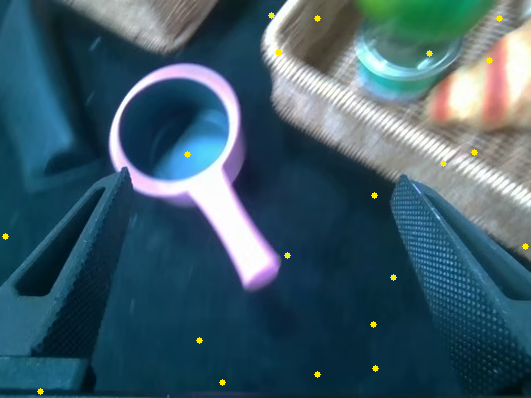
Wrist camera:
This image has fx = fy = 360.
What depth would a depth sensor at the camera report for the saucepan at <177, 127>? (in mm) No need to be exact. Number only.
290
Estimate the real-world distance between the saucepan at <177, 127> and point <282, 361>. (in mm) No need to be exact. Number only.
194
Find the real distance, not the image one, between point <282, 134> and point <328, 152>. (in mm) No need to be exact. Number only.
37
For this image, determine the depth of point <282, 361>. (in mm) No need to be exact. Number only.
244
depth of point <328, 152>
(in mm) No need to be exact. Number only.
275
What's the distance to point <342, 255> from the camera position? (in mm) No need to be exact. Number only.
257
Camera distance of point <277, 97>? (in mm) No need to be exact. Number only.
274
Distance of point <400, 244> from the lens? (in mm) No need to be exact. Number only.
255
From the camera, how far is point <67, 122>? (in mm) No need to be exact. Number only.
268
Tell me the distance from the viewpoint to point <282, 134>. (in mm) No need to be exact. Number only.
282
